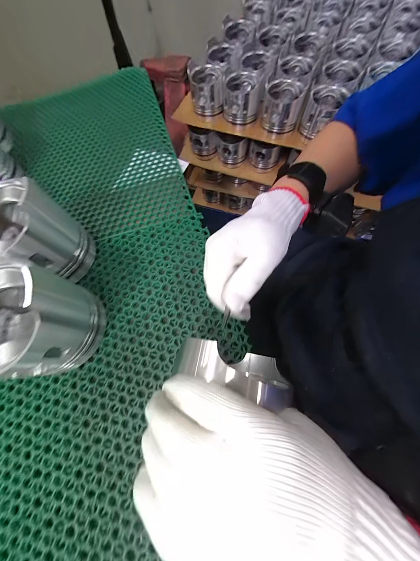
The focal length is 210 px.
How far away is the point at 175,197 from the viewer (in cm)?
32.4

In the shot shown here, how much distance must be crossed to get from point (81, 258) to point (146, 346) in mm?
163

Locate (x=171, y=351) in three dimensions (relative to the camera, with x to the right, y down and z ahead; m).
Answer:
(-0.045, 0.084, 0.245)

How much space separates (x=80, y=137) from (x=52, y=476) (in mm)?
502

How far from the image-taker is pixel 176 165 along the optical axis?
35.2 cm

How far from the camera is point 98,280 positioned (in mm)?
279

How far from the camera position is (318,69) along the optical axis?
1.769 ft

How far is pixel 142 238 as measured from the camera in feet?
0.97

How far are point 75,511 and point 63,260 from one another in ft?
0.85

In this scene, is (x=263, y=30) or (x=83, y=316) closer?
(x=83, y=316)

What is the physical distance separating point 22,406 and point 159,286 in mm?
200

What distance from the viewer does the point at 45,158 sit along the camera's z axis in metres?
0.37

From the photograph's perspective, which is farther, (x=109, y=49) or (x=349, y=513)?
(x=109, y=49)

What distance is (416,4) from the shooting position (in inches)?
24.46

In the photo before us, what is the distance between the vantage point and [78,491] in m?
0.20

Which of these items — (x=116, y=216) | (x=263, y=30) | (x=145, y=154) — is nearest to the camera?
(x=116, y=216)

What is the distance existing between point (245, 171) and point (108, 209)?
549 mm

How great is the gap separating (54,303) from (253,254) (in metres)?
0.20

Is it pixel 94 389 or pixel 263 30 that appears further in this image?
pixel 263 30

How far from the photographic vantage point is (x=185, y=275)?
277mm

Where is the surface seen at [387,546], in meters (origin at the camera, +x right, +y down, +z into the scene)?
(0.086, 0.129, 0.100)

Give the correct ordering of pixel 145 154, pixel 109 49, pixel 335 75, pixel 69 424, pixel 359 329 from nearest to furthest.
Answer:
pixel 69 424
pixel 359 329
pixel 145 154
pixel 335 75
pixel 109 49

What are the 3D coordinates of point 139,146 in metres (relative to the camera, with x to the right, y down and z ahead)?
(-0.126, -0.239, 0.370)
